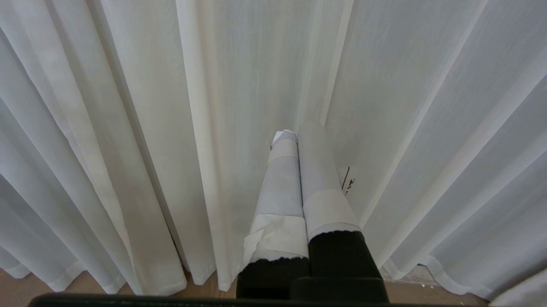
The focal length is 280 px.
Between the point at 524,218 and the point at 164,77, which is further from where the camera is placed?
the point at 524,218

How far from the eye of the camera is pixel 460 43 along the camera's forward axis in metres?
0.437

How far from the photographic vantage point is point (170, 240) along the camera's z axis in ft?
2.603

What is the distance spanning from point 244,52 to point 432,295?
110.9 cm

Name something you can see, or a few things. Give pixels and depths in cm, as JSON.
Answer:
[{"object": "floor", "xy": [85, 285], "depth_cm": 94.5}]

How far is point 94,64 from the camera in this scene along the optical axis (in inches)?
16.81

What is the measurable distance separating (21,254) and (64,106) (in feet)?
2.189

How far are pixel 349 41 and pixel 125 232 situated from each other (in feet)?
2.095

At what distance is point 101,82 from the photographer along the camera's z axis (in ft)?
1.474

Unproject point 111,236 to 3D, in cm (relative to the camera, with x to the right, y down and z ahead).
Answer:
(-40.7, 20.5, 67.5)

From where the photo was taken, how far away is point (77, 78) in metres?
0.430

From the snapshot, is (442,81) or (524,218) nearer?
(442,81)

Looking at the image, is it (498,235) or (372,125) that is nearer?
(372,125)

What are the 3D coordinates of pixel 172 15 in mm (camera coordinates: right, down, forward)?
(-154, -210, 409)

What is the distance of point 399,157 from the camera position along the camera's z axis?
1.987 ft

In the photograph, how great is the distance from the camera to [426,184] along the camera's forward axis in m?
0.644

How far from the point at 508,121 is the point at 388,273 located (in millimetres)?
688

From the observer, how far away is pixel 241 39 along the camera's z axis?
0.432 m
